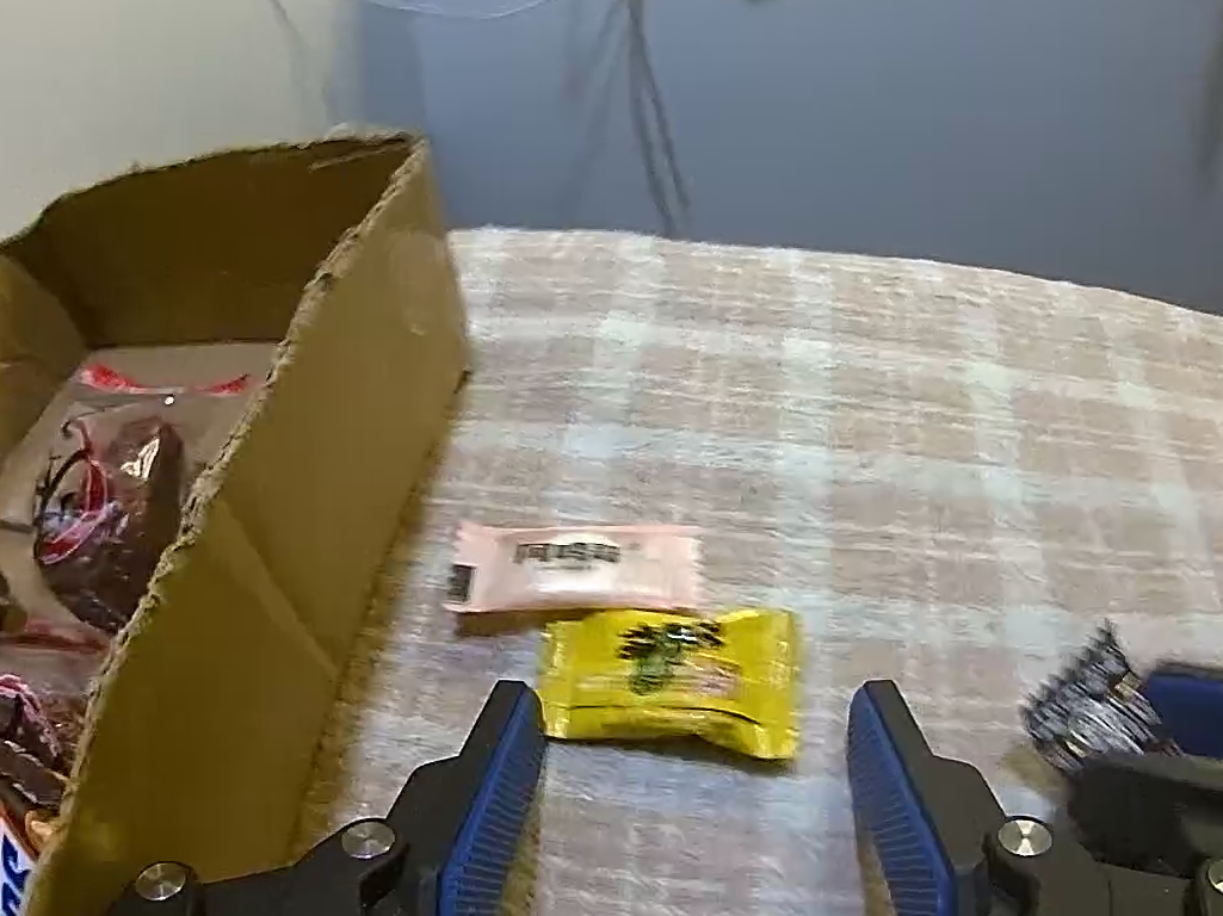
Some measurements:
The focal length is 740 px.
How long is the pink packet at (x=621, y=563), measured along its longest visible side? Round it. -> 5 cm.
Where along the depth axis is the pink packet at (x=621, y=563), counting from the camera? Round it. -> 15 cm.
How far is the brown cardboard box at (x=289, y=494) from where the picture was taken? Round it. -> 10 cm.
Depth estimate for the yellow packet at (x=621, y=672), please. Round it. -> 13 cm.
